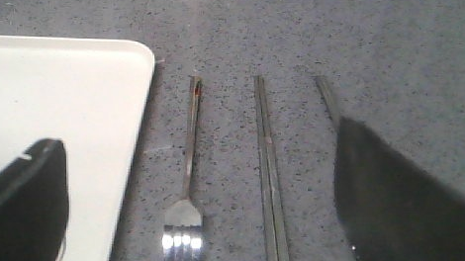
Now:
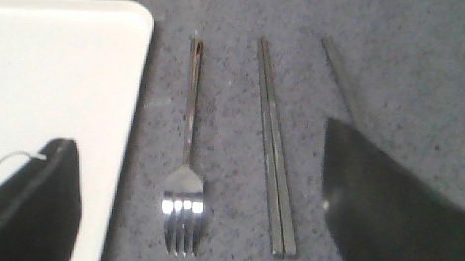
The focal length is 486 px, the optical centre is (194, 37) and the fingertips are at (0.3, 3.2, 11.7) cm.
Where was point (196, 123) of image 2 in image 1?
[195, 158]
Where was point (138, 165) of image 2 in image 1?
[138, 200]
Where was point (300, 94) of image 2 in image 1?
[295, 130]
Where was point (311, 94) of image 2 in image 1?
[305, 130]
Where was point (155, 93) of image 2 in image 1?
[156, 130]
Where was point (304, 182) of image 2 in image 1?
[299, 216]
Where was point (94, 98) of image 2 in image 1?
[96, 133]
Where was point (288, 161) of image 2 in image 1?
[284, 196]
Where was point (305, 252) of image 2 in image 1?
out of view
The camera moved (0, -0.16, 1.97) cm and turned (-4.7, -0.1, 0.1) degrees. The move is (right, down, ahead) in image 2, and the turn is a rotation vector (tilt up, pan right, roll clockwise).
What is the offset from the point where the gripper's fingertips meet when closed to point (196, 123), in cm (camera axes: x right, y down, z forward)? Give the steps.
Same point in image 1: (195, 158)
Lens distortion: small
Without the rotation = (195, 158) rotated by (4.7, 0.1, -0.1) degrees = (196, 116)
Disparity in y = 116 - 123 = -7 px, too small to triangulate
Estimated depth ~ 35.0 cm
Right of the camera = (x - centre x) * depth / focal length = (196 - 194) * 35.0 / 486 = 0.1 cm
Down from the camera = (y - centre y) * depth / focal length = (123 - 37) * 35.0 / 486 = 6.2 cm
Offset = (right, down, depth) - fingertips = (0.1, 6.2, 35.0) - (0.3, 3.2, 11.7) = (-0.2, 3.0, 23.3) cm
Would closing now pinch that exact spot? no
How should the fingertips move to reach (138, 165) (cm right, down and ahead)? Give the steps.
Same point in image 1: (138, 200)
Lens distortion: small
Without the rotation = (138, 200) rotated by (4.7, 0.1, -0.1) degrees = (140, 157)
Disparity in y = 157 - 165 = -8 px, too small to triangulate
Estimated depth ~ 32.5 cm
Right of the camera = (x - centre x) * depth / focal length = (138 - 194) * 32.5 / 486 = -3.7 cm
Down from the camera = (y - centre y) * depth / focal length = (165 - 37) * 32.5 / 486 = 8.6 cm
Offset = (right, down, depth) - fingertips = (-3.7, 8.6, 32.5) - (0.3, 3.2, 11.7) = (-4.0, 5.4, 20.8) cm
Would closing now pinch that exact spot? no
